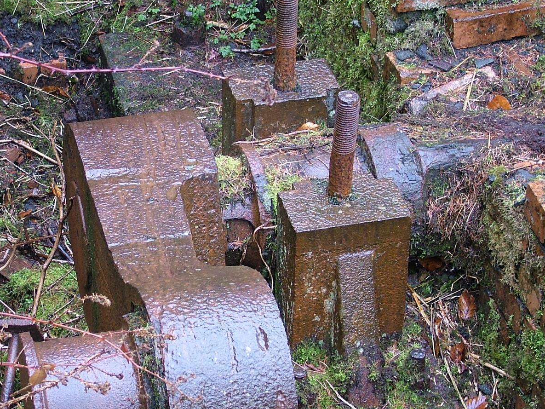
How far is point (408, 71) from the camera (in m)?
3.857
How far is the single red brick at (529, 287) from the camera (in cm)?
290.6
